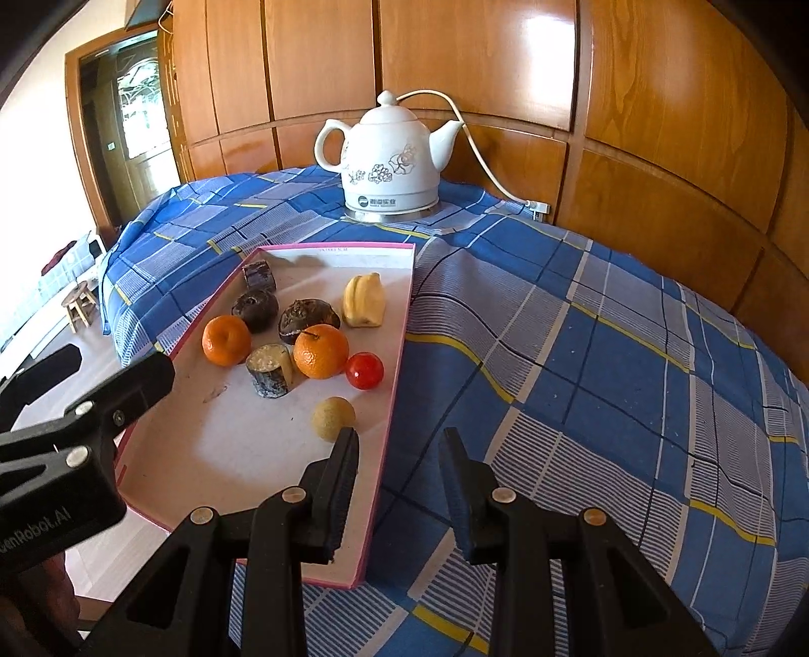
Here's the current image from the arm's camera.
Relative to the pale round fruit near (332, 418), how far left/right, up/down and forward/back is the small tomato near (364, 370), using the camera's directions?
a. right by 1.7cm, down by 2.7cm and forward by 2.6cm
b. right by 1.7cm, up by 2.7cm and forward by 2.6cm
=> b
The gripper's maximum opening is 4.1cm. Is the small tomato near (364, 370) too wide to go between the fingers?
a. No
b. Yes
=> a
